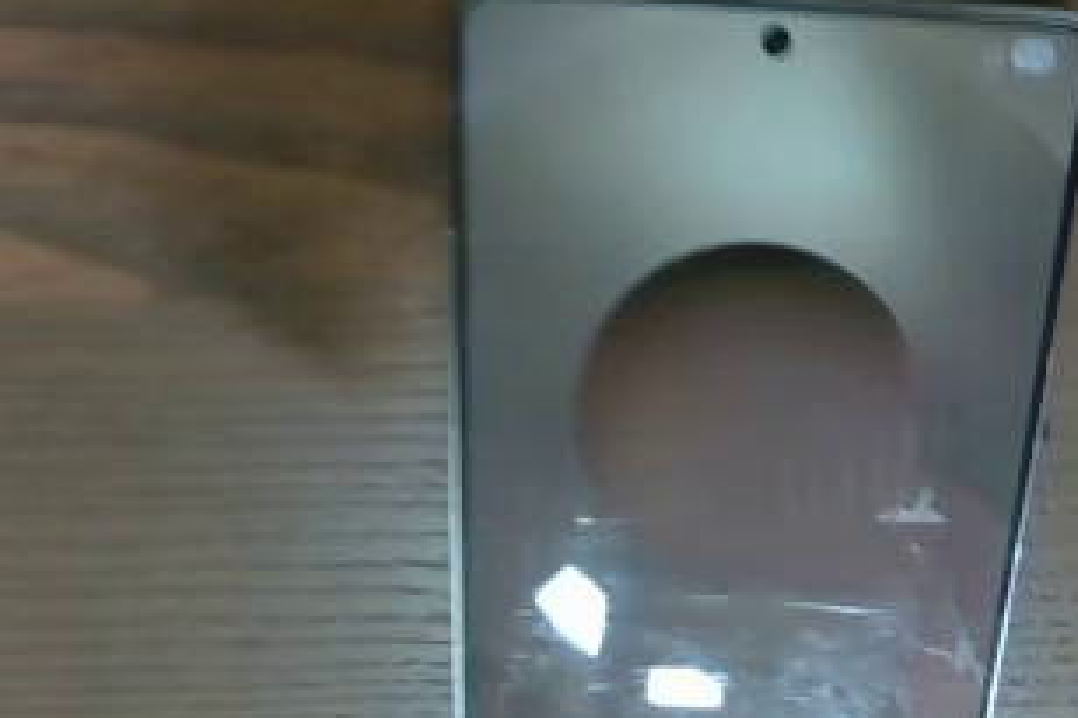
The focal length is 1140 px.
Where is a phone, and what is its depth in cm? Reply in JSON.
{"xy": [768, 166], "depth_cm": 13.9}
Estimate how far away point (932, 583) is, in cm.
15.8
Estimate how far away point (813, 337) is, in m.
0.15
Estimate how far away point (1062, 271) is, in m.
0.14
